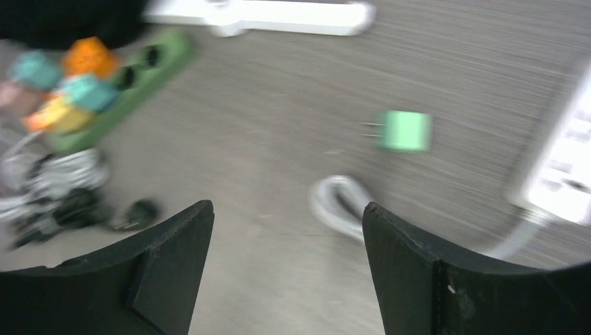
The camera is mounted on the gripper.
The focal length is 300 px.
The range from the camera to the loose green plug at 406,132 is 0.309 meters.
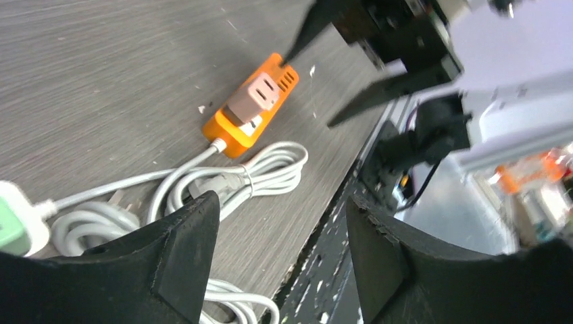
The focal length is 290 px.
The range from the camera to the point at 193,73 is 0.325 meters.
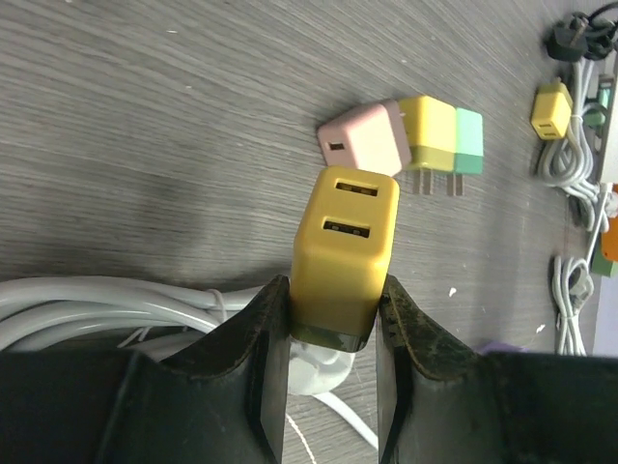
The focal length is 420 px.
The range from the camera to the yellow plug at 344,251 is 0.105 meters.
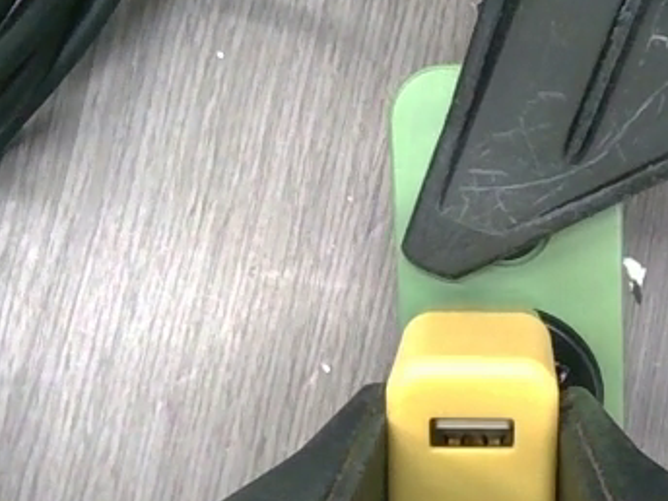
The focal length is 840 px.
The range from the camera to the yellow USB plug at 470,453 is 0.120 meters.
